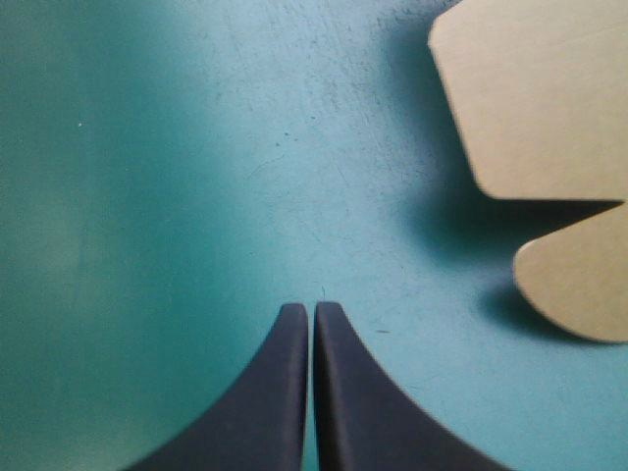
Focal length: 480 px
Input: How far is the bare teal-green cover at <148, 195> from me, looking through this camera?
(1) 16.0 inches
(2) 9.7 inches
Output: (1)
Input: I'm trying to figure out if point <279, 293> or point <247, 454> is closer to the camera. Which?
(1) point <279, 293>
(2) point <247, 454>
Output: (2)
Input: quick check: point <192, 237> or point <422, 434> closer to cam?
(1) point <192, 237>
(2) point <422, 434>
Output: (2)
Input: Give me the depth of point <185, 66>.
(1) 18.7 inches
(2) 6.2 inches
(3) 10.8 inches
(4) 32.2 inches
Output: (1)
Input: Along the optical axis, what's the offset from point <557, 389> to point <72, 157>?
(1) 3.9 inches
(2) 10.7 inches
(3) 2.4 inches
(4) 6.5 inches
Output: (1)
